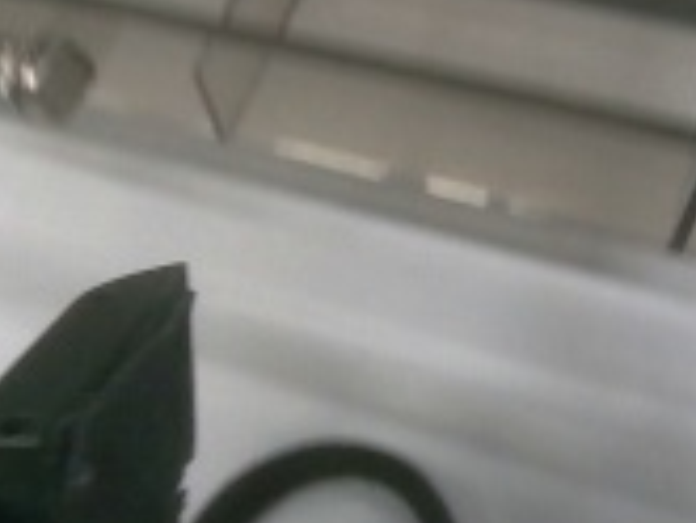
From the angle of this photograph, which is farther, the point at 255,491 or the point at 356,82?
the point at 255,491

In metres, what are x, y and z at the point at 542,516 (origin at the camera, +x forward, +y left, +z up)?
(0.144, -0.031, -0.041)

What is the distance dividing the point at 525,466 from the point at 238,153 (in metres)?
0.086

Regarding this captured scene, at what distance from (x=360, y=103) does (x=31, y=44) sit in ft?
0.174

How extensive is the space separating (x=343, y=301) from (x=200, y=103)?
0.047m

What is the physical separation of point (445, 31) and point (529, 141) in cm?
9.0

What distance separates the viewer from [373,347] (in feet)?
0.536

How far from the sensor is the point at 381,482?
0.147 metres

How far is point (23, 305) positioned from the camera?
0.176 m

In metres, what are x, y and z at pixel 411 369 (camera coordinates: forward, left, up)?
(0.160, -0.011, -0.019)

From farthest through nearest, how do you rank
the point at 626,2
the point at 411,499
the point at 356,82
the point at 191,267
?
the point at 626,2
the point at 191,267
the point at 411,499
the point at 356,82

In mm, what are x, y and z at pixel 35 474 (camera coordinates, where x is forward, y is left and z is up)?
(67, 23, -15)

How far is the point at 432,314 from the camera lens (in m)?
0.166

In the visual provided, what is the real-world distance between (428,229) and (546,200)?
1.82 inches

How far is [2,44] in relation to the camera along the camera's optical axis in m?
0.144

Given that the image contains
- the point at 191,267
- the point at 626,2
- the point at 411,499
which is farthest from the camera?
the point at 626,2

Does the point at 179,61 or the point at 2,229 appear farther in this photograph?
the point at 2,229

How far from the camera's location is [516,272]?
0.552 feet

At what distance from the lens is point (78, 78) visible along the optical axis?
0.141 metres

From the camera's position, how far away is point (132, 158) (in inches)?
7.55

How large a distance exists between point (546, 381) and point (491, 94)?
2.43 inches

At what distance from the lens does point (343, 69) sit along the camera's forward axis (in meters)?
0.119

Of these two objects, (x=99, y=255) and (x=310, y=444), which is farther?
(x=99, y=255)
